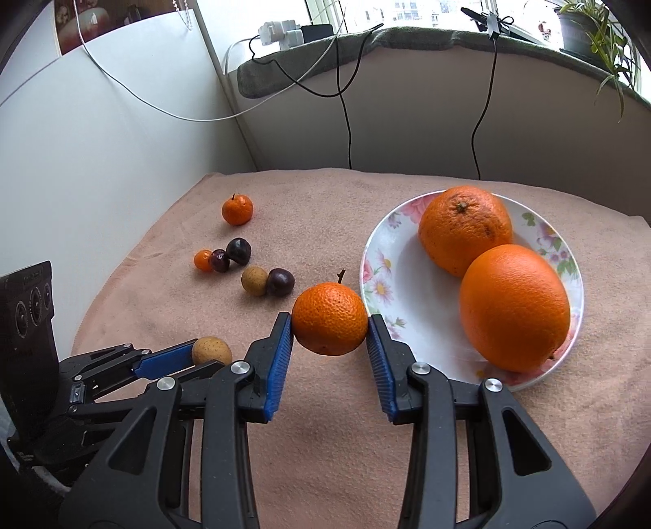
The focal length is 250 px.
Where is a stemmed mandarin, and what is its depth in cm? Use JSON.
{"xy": [330, 320], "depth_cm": 10.4}
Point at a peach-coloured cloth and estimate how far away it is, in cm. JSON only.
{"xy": [326, 448], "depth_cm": 12.1}
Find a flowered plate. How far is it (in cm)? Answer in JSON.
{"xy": [376, 261], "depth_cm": 18.2}
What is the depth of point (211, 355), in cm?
13.9
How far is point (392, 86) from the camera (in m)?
0.326
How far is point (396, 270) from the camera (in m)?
0.183
